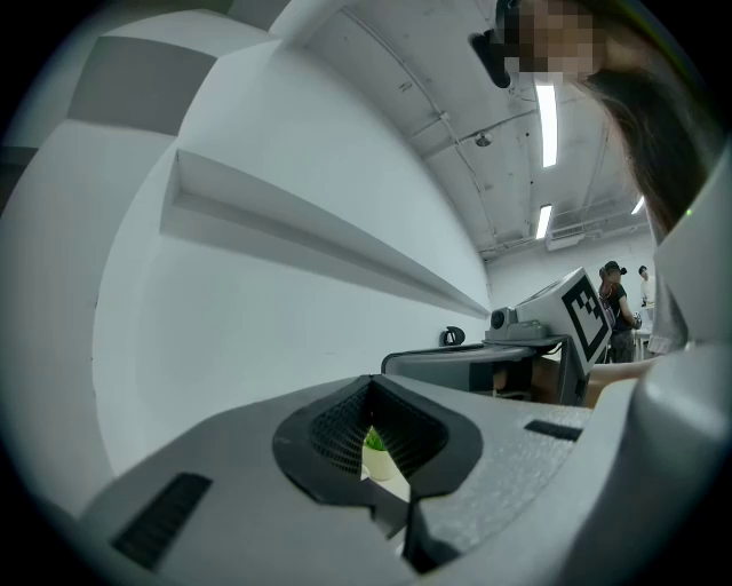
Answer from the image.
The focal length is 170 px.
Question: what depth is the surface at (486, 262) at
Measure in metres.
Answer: 4.361 m

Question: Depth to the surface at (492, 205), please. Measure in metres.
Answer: 2.633 m

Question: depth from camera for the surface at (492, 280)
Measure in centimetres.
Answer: 417.9 cm

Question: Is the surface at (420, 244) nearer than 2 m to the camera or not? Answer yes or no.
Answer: yes

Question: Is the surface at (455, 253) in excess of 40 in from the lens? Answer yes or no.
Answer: yes

